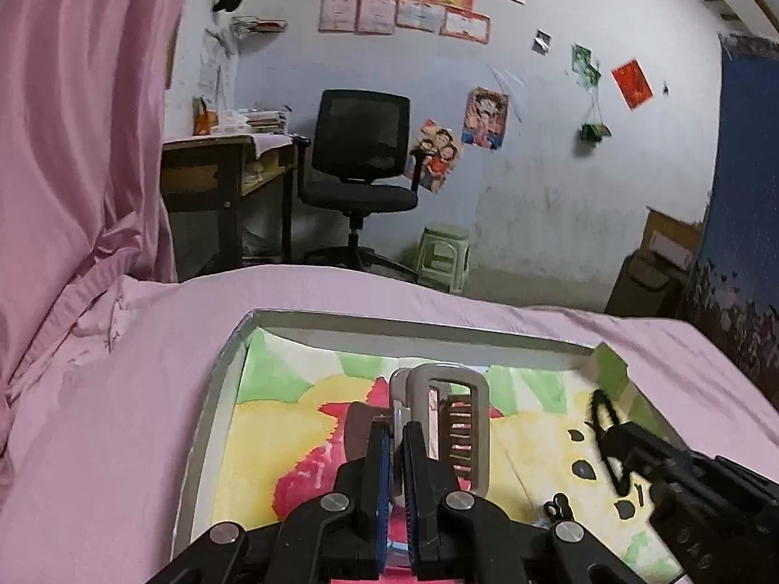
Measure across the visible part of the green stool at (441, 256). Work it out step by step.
Physical size ~ 26.5 cm
Opposite edges: (418, 253), (468, 261)
Size in pixels = sqrt((468 - 418)**2 + (261 - 253)**2) = 51 px
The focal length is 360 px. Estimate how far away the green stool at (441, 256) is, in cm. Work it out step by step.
Depth = focal length * physical size / size in pixels = 360 * 26.5 / 51 = 187.1 cm
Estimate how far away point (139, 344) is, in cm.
25.7
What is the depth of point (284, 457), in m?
0.190
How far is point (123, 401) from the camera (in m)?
0.196
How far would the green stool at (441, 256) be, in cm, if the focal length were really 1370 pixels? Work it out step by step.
Depth = focal length * physical size / size in pixels = 1370 * 26.5 / 51 = 711.9 cm
